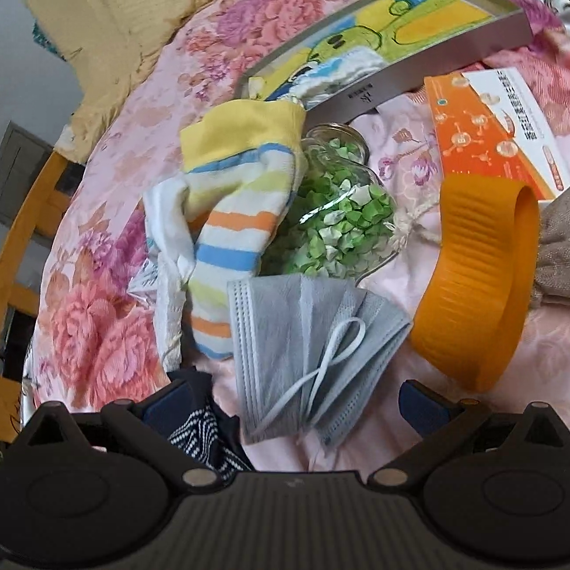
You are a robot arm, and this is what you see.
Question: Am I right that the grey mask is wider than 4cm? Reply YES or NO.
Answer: YES

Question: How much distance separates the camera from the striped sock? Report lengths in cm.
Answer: 18.3

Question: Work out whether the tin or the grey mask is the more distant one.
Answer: tin

